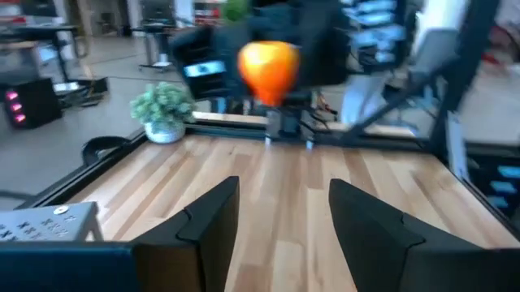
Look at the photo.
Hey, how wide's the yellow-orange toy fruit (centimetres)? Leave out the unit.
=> 3.1
